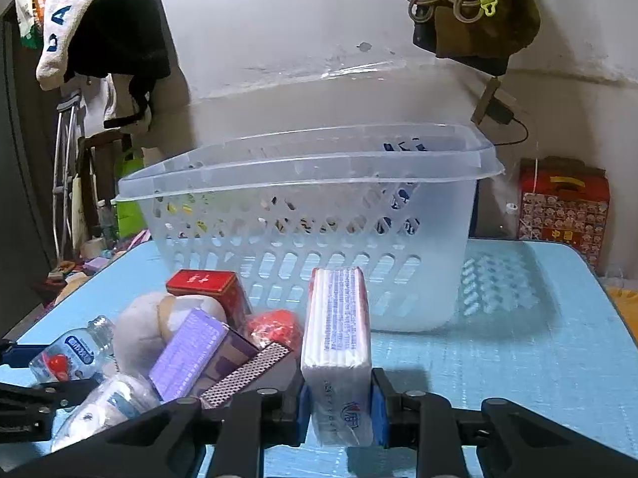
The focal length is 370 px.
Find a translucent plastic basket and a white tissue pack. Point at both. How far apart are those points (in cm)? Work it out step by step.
Translucent plastic basket: at (314, 235), depth: about 22.8 cm
White tissue pack: at (339, 334), depth: about 12.5 cm
Difference in the image plane: about 5.1 cm
Depth difference = 22.8 - 12.5 = 10.3 cm
Straight-line distance = sqrt(difference in the image plane^2 + depth difference^2) = sqrt(5.1^2 + 10.3^2) = 11.5 cm
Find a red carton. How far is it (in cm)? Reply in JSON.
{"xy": [563, 205], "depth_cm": 83.2}
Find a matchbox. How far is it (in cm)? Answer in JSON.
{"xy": [245, 374], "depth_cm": 17.8}
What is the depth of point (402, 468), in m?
0.163
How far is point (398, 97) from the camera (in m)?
0.888
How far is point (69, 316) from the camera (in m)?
0.331
